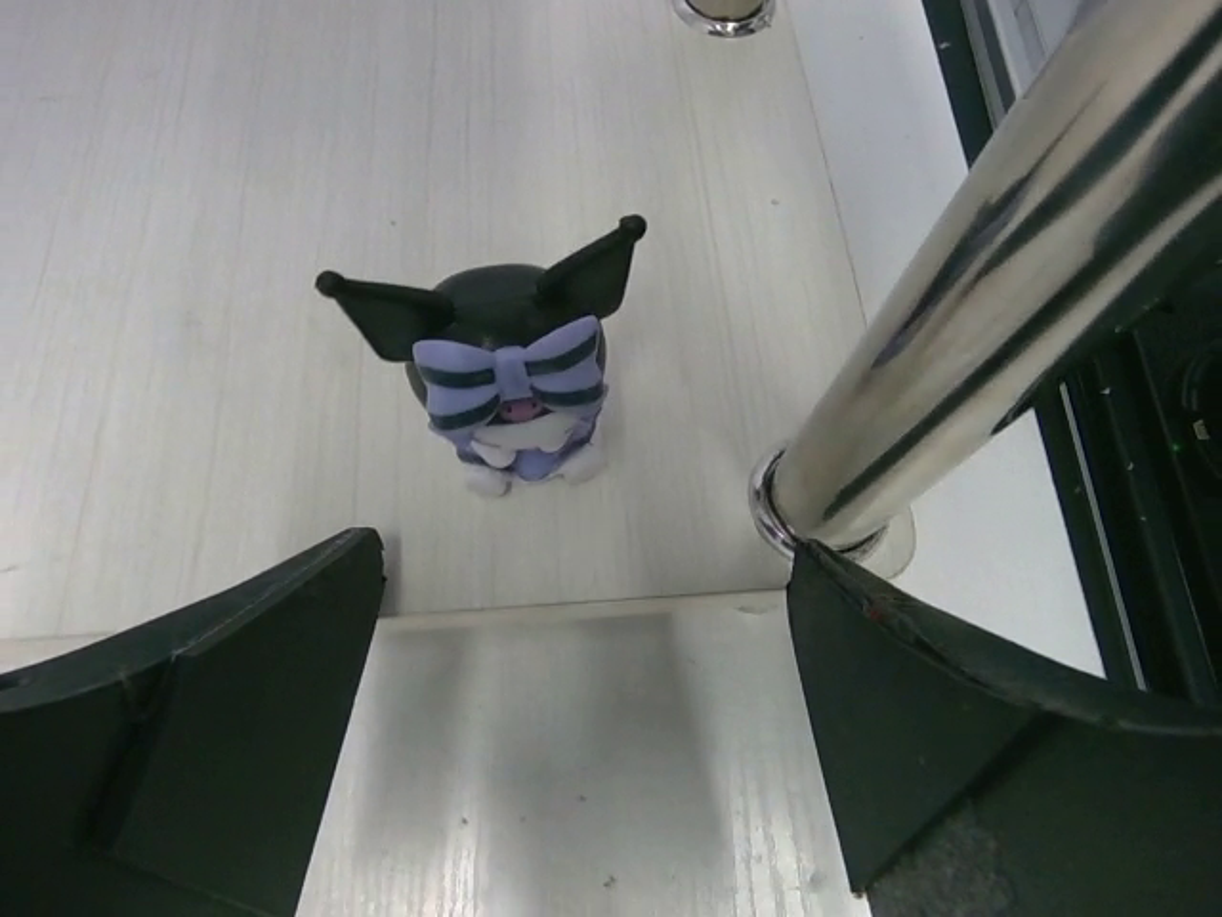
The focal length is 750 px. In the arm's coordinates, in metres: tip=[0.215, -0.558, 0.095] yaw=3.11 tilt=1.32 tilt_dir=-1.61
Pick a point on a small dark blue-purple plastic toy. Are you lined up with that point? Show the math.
Small dark blue-purple plastic toy: at (503, 348)
Where the gripper would land if it went straight down: (582, 565)
Error right in the picture ≈ -0.013 m
Error up in the picture ≈ 0.020 m
Picture right, in the arm's axes = (cos(yaw), sin(yaw)) = (cos(3.11), sin(3.11)) = (-1.000, 0.032)
Picture up, in the arm's axes = (-sin(yaw), cos(yaw)) = (-0.032, -1.000)
Move = error right × picture right + error up × picture up = -0.013 × (-1.000, 0.032) + 0.020 × (-0.032, -1.000) = (0.012, -0.020) m
Target = tip + move = (0.215, -0.558) + (0.012, -0.020) = (0.227, -0.578) m
Length of the move = √(0.012² + (-0.020)²) = 0.023 m
Lined up (within 0.02 m)? 0.023 ≥ 0.02, so no
